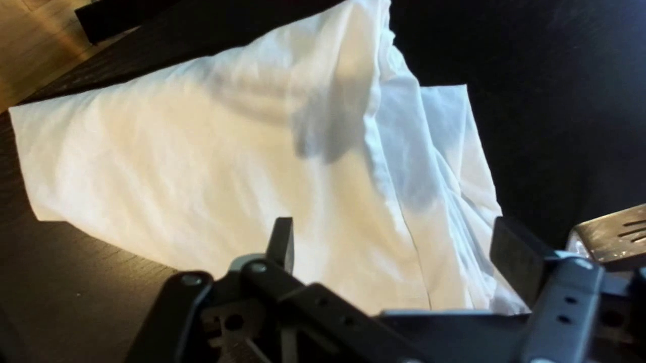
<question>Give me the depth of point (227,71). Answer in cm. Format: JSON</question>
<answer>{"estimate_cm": 22.0}</answer>
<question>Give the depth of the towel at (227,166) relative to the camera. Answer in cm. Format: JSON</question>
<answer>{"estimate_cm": 25.2}</answer>
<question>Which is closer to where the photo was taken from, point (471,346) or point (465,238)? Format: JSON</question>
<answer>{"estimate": "point (471,346)"}</answer>
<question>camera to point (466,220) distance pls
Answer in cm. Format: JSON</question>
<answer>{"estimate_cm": 30.4}</answer>
